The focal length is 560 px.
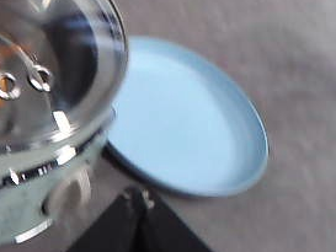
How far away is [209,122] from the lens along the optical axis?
1.923 feet

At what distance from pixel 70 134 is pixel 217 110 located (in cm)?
31.1

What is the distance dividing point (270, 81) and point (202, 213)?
25.5 cm

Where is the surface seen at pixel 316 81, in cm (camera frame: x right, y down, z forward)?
(19.7, -5.9, 75.1)

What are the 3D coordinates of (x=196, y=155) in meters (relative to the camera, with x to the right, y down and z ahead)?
(0.027, 0.028, 0.543)

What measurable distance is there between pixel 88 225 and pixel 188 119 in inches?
7.05

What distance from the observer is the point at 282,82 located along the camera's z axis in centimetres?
71.3

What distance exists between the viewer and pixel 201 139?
22.12 inches

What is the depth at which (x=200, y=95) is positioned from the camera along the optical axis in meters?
0.608

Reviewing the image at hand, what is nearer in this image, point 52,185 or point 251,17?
point 52,185

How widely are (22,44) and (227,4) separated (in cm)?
42.3

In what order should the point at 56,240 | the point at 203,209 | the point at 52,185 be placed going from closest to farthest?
1. the point at 52,185
2. the point at 56,240
3. the point at 203,209

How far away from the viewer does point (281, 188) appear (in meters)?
0.576

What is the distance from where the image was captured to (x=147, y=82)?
0.580 meters

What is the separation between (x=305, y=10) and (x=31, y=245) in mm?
635

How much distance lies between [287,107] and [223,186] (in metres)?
0.193

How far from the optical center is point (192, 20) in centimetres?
71.7

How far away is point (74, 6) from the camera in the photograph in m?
0.411

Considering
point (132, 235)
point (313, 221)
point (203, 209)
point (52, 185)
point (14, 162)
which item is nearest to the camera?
point (132, 235)

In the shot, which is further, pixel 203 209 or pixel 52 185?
pixel 203 209

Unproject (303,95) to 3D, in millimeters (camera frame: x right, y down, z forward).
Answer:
(170, -39, 713)

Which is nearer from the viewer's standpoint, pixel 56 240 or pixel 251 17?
pixel 56 240

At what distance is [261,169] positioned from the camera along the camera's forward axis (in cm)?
54.4
